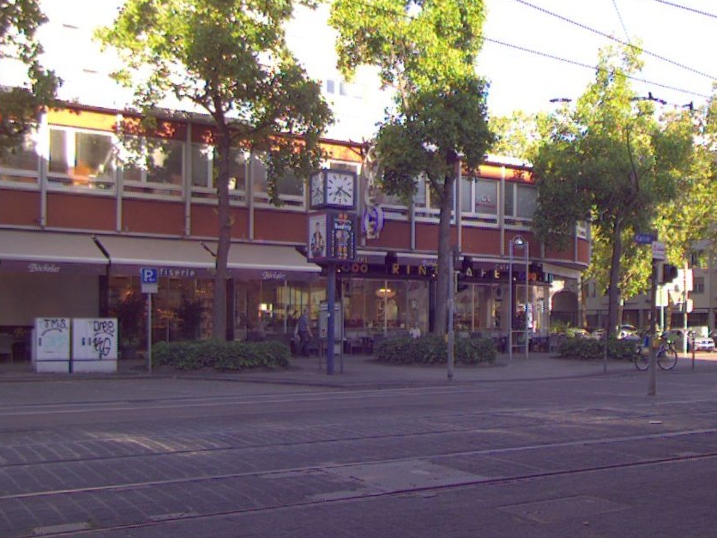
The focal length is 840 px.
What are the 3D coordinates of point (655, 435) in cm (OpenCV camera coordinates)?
(354, 190, 973)

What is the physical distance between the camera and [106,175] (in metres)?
28.0

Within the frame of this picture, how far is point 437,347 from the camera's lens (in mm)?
27251

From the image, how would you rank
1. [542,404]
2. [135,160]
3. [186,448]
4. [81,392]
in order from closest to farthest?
[186,448]
[542,404]
[81,392]
[135,160]

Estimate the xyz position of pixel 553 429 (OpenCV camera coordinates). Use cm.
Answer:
(239, 188, 1009)

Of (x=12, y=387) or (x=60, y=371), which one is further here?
(x=60, y=371)

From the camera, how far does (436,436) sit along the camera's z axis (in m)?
9.52

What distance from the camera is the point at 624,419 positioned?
1094 cm

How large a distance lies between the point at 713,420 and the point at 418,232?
76.1ft

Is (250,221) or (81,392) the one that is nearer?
(81,392)

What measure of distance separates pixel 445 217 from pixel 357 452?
87.1 ft

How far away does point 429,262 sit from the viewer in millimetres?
29286

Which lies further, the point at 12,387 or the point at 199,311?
the point at 199,311

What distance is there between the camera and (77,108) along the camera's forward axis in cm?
2764

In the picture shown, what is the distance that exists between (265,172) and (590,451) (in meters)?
19.7

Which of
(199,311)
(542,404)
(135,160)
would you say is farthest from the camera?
(199,311)

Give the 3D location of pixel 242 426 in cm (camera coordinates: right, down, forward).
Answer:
(-142, 189, 1052)

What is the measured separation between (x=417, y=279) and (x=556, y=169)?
24.9 feet

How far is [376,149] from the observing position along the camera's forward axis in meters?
28.1

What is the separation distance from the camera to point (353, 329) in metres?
32.9

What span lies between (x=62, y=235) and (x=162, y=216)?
3299 mm

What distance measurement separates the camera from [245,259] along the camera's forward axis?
27864 mm

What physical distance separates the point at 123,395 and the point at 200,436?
29.7 ft
